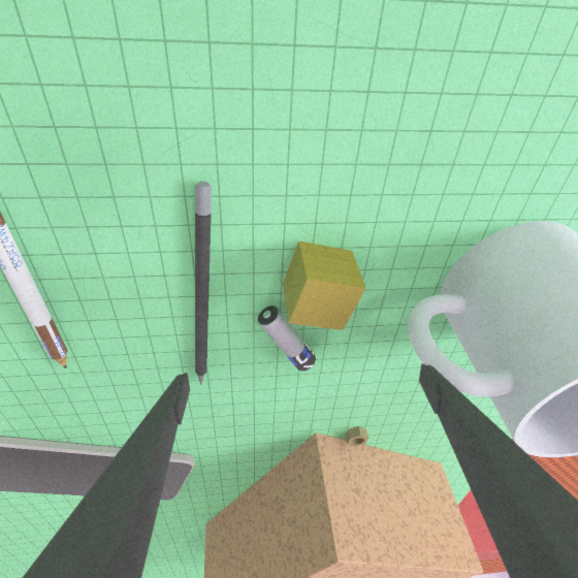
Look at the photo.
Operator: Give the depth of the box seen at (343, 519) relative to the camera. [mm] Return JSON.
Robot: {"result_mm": 295}
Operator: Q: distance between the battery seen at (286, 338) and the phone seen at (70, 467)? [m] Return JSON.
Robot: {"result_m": 0.213}
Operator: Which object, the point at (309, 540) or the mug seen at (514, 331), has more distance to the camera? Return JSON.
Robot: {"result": "point at (309, 540)"}
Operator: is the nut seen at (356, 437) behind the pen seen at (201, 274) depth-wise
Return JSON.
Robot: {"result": true}
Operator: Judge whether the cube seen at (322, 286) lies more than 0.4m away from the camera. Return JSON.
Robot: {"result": false}
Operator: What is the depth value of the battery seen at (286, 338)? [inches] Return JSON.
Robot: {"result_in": 9.3}
